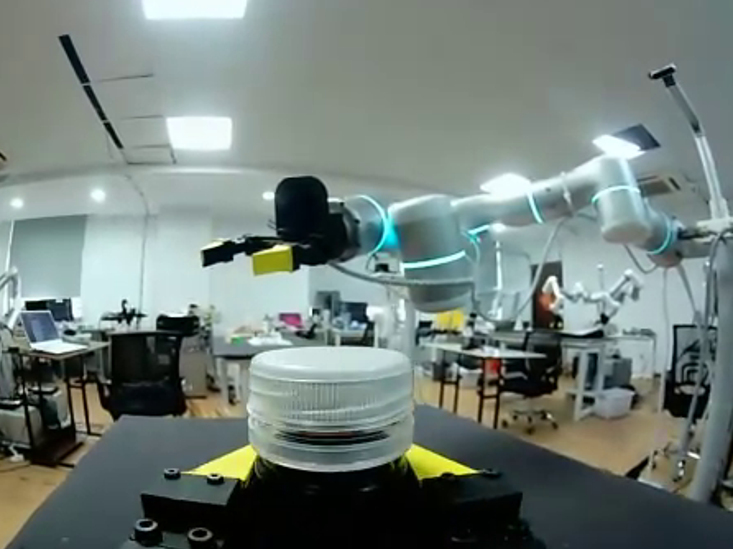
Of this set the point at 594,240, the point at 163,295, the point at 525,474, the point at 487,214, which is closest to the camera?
the point at 525,474

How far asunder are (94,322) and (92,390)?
69.8cm

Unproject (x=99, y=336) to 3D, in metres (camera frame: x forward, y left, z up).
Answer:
(2.217, 2.180, -0.467)

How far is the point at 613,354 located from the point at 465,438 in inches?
162.68

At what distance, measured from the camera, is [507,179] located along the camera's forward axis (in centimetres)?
308.3

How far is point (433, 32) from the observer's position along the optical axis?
139.2cm

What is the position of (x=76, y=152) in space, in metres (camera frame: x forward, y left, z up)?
(1.891, 2.194, 1.043)

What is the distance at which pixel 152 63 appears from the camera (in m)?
1.33

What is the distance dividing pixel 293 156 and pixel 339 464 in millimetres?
2813

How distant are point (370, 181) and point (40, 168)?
10.057ft

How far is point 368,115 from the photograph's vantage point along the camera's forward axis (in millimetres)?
2155

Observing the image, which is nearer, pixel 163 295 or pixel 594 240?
pixel 163 295

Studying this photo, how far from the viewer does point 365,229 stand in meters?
0.49

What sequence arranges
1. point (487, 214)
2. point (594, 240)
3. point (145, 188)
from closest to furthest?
point (487, 214) → point (145, 188) → point (594, 240)

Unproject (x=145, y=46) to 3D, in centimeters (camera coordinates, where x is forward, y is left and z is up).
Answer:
(119.7, 103.1, 118.3)

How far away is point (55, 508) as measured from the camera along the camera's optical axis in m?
0.18

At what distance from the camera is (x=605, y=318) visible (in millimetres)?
3496

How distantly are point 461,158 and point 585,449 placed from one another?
2698 mm

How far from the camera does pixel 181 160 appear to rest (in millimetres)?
2433

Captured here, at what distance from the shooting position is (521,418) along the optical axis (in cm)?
341.8

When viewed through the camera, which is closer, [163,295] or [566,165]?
[566,165]

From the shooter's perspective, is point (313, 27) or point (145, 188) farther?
point (145, 188)

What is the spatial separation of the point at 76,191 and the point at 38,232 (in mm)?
932
